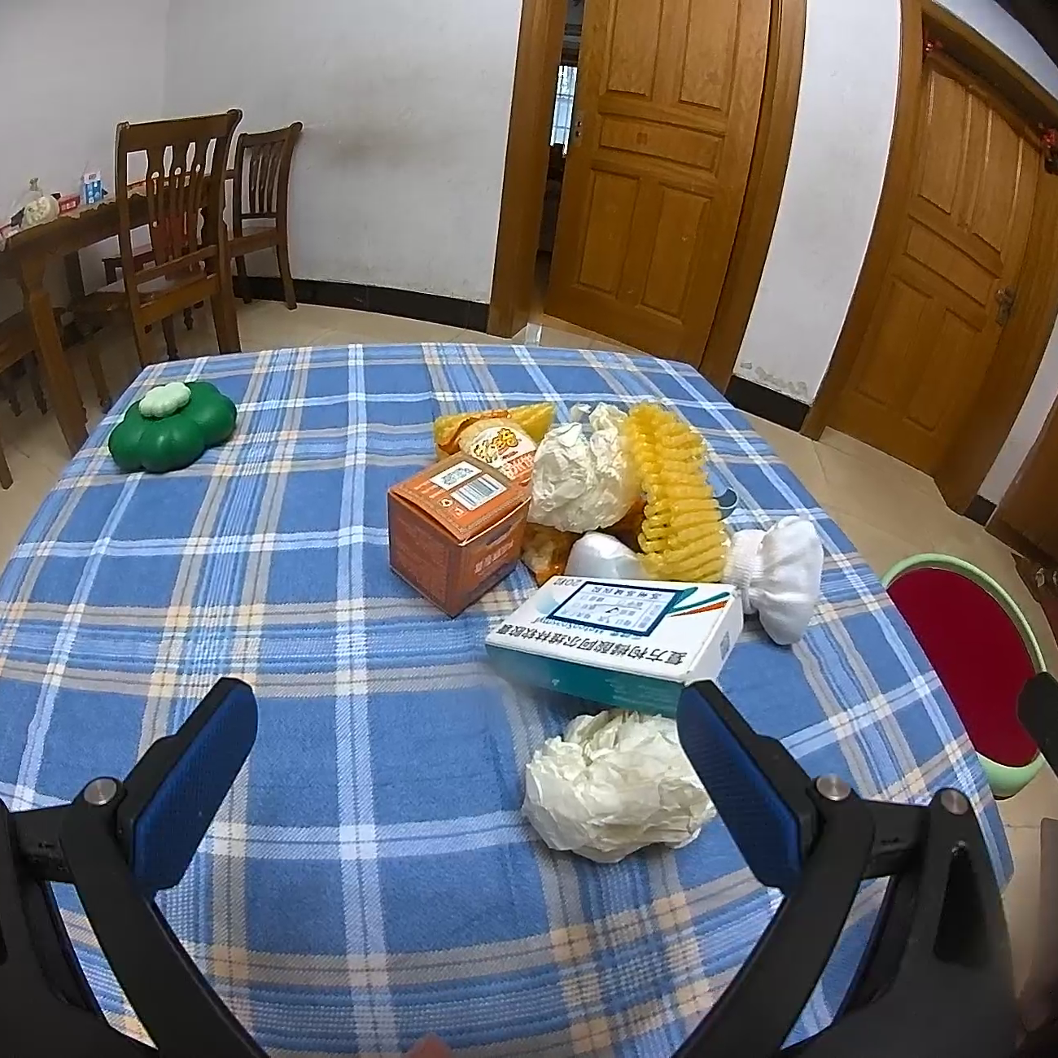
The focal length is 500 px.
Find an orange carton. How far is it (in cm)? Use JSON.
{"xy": [456, 519], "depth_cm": 19.4}
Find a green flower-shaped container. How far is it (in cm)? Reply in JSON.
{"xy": [172, 442], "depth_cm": 27.1}
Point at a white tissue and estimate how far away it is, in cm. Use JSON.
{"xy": [614, 788], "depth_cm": 13.3}
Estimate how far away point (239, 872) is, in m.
0.131
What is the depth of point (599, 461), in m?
0.211
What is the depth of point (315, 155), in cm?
161.1
